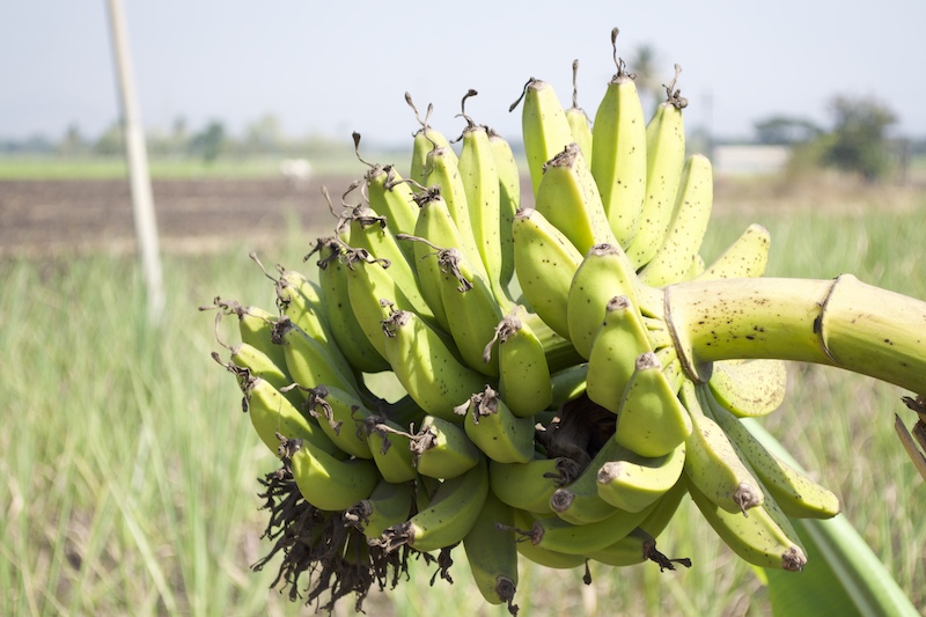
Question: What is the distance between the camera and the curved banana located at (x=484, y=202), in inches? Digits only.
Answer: 29.5

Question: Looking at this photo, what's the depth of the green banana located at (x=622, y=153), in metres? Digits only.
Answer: 0.733

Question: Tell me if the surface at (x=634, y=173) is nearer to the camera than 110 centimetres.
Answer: yes

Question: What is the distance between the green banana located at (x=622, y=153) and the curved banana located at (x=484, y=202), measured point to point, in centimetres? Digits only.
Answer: 9.0

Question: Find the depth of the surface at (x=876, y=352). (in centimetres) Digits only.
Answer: 58.0

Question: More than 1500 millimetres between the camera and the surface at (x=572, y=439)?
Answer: no

